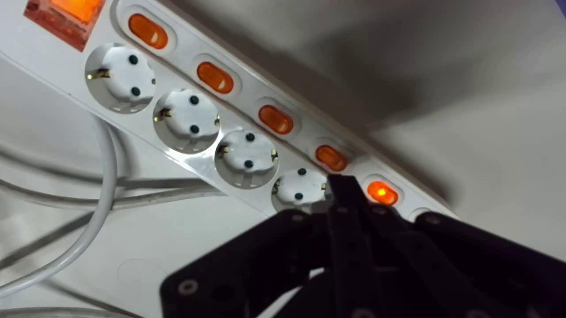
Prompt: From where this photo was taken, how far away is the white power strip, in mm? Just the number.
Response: 203

